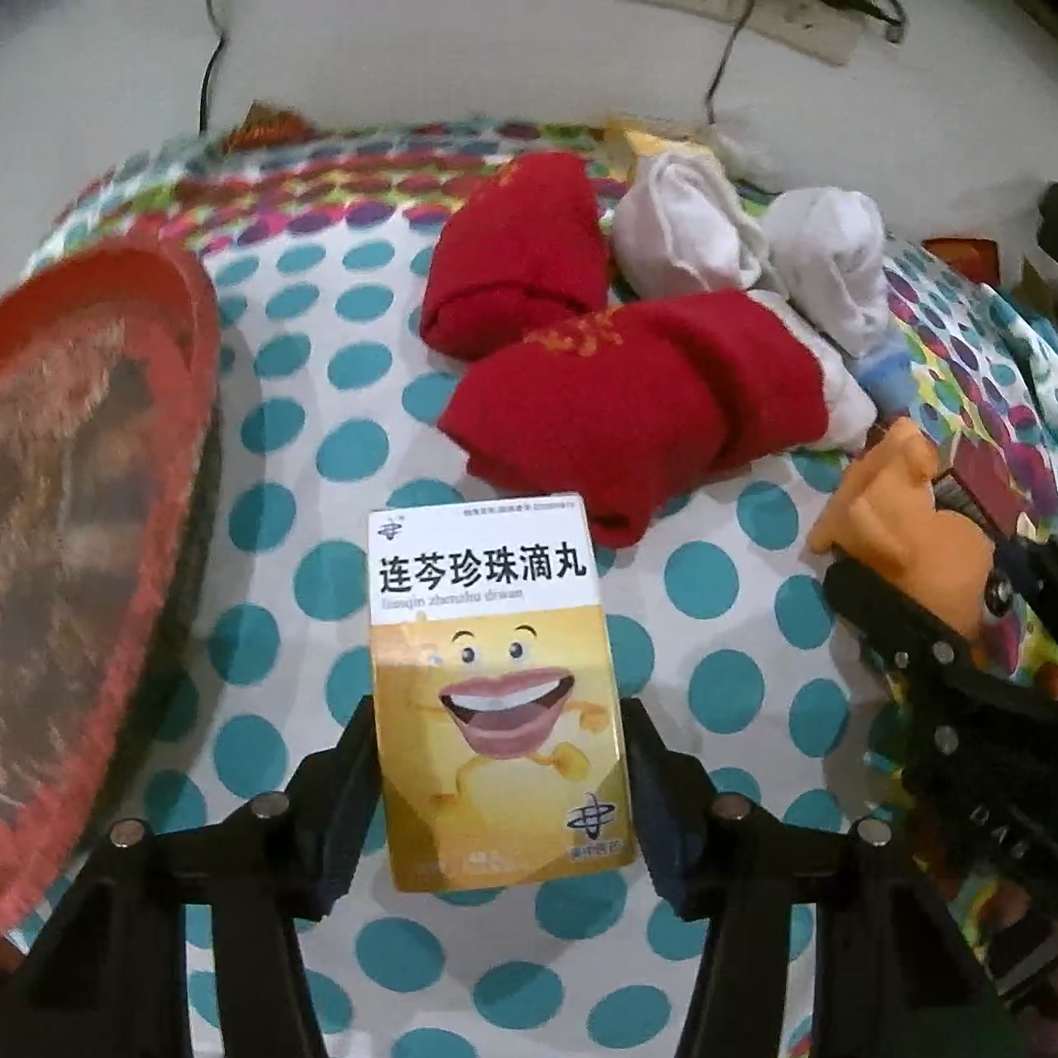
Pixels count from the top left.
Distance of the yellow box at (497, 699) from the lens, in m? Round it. Depth: 0.10 metres.
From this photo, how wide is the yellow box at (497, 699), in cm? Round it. Around 5 centimetres, I'd say.
